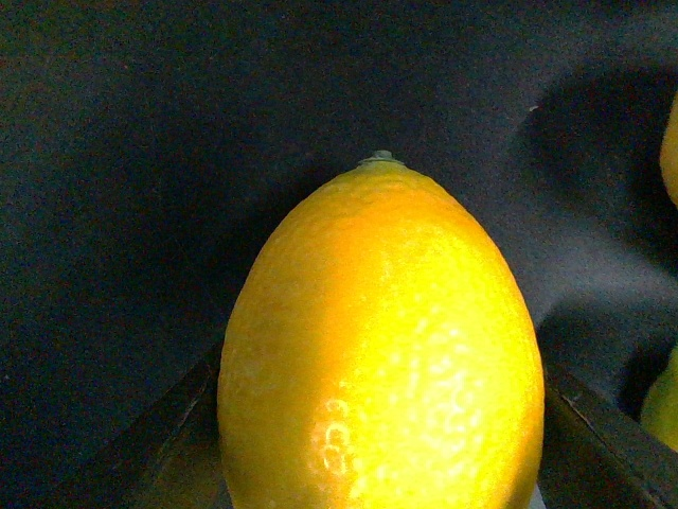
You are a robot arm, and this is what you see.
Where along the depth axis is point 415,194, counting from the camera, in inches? Its depth is about 2.9 inches.
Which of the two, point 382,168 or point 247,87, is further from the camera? Point 247,87 is deeper.
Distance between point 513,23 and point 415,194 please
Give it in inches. ~2.7 inches
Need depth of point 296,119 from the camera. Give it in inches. Estimated at 4.7 inches.
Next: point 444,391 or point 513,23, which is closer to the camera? Should be point 444,391.
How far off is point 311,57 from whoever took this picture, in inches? Approximately 4.7 inches.
